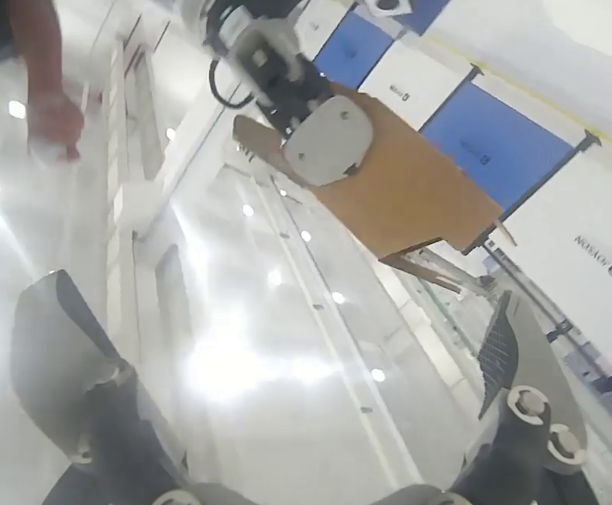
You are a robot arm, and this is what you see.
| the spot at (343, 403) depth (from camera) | 4929mm |
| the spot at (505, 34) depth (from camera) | 2592mm |
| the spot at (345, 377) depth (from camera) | 5134mm |
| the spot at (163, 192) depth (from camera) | 6505mm |
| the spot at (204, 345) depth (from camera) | 5165mm |
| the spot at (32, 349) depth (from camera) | 83mm |
